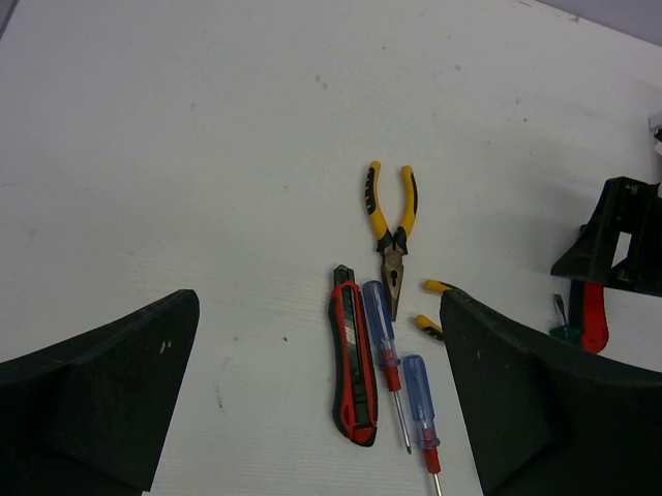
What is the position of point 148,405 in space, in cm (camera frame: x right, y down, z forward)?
(-5.1, 4.2, 11.0)

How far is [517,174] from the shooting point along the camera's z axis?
0.476 meters

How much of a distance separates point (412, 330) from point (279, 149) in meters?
0.222

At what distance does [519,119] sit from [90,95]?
1.563 feet

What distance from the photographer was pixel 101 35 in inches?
15.38

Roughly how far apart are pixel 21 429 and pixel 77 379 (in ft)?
0.048

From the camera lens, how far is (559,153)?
50.2cm

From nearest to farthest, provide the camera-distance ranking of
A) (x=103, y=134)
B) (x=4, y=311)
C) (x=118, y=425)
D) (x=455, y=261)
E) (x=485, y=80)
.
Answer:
(x=118, y=425) → (x=4, y=311) → (x=103, y=134) → (x=455, y=261) → (x=485, y=80)

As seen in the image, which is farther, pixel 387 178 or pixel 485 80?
pixel 485 80

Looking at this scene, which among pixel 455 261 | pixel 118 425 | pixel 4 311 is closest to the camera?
pixel 118 425

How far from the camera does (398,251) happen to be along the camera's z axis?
399mm

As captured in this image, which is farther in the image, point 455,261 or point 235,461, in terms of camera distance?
point 455,261

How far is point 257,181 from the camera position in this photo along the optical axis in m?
0.392

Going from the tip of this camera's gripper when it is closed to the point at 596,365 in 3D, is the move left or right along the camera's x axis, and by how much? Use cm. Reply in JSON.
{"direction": "right", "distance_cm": 5.7}

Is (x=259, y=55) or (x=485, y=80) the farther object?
(x=485, y=80)

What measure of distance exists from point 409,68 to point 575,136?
0.237m

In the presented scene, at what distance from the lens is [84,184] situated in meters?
0.351

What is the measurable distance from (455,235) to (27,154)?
1.347ft

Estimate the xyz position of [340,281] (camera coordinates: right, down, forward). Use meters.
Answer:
(0.007, 0.026, 0.374)

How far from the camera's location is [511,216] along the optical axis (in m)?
0.458

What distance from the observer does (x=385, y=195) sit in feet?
1.388

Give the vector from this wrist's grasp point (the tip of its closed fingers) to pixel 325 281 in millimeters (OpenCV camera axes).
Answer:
(-2, 10, 234)

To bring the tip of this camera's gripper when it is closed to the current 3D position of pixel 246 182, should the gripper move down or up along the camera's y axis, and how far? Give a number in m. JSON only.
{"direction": "up", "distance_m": 0.085}

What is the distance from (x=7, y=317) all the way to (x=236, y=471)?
21.7cm

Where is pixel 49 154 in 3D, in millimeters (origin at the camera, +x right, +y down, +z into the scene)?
(-250, -87, 350)

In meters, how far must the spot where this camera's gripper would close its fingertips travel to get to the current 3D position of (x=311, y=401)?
0.233

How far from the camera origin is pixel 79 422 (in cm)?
8.1
